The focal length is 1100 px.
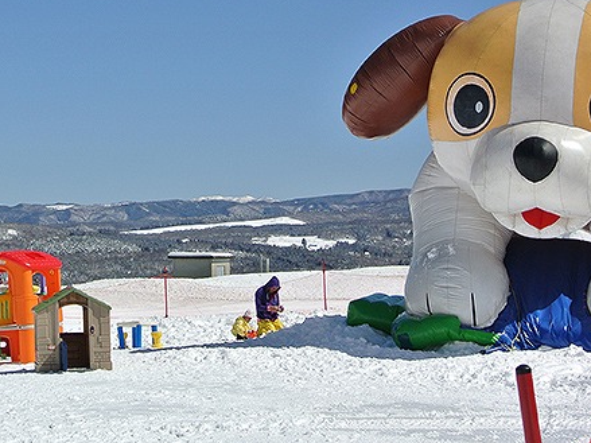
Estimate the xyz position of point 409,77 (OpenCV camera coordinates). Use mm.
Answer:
(1576, -1992, 15321)

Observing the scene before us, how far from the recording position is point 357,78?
15.7m

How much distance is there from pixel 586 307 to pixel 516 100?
305 centimetres

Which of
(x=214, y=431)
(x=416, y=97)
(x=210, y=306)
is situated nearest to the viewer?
(x=214, y=431)

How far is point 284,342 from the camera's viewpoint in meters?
16.6

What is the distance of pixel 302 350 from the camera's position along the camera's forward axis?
50.3 feet

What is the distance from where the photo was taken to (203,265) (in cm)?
4015

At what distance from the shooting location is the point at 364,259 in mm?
70006

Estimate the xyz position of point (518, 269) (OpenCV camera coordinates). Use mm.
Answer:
(3052, 660, 15365)

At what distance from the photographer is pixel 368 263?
6316 cm

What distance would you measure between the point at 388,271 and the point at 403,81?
24618mm

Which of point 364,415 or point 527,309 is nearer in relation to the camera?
point 364,415

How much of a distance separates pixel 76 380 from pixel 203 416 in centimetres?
384

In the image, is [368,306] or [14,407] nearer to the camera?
[14,407]

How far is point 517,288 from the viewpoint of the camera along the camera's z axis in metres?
15.1

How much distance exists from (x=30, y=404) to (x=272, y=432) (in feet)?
10.5

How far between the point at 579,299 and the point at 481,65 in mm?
3477

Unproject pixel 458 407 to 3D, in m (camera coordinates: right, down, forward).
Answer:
(1.58, 1.81, 10.94)

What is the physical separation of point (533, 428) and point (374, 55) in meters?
11.8

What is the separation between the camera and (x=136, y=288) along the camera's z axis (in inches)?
1322

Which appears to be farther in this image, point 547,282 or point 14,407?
point 547,282

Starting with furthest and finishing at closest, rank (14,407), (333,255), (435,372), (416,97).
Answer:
(333,255) > (416,97) > (435,372) > (14,407)

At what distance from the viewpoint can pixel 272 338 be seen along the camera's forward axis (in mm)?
17070
